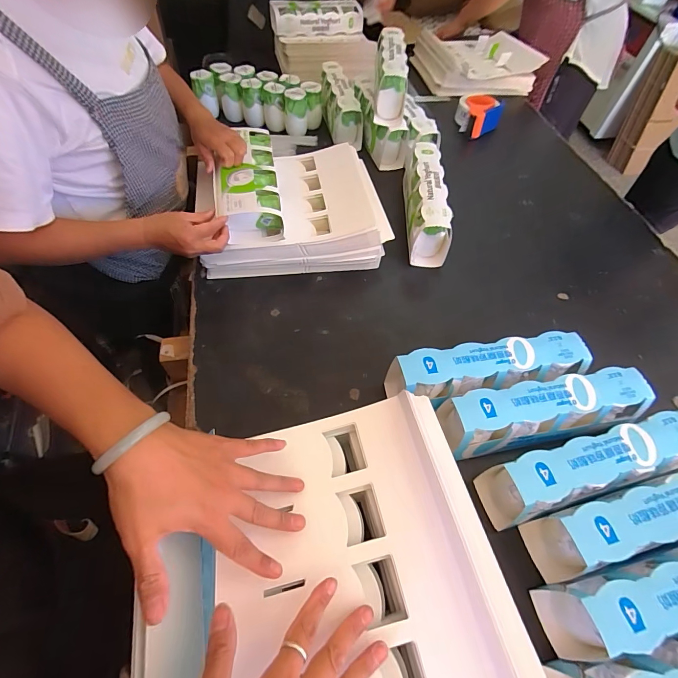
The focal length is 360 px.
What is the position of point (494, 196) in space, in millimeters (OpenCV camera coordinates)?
(359, -329, 835)

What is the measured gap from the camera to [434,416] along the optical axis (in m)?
0.414

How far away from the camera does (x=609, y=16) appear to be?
1.055 meters

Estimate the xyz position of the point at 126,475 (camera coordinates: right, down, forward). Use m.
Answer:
(-0.154, 0.099, 0.263)

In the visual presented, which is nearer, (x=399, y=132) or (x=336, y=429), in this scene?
(x=336, y=429)

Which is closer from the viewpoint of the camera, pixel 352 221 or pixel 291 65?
pixel 352 221

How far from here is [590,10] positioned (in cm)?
105.7

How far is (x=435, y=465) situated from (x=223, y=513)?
0.665ft

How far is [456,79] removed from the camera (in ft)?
3.393

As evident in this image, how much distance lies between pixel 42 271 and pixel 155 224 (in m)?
0.284

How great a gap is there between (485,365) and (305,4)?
1160 mm

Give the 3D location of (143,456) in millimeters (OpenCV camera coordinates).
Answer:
(-144, 87, 268)

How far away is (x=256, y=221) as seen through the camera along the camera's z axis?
601 mm

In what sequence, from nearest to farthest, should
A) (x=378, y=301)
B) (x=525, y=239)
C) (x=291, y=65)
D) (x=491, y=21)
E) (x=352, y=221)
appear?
(x=378, y=301)
(x=525, y=239)
(x=352, y=221)
(x=291, y=65)
(x=491, y=21)

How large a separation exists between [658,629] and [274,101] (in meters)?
1.092

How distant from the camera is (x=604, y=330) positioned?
647 millimetres

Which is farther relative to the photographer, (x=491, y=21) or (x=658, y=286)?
(x=491, y=21)

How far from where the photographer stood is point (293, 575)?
0.337 meters

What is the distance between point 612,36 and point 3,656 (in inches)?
70.91

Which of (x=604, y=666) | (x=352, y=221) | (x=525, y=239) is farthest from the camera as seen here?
(x=352, y=221)

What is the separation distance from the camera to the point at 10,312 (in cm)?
28.8

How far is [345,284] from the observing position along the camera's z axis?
66.5 cm

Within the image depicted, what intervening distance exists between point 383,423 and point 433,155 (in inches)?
23.48
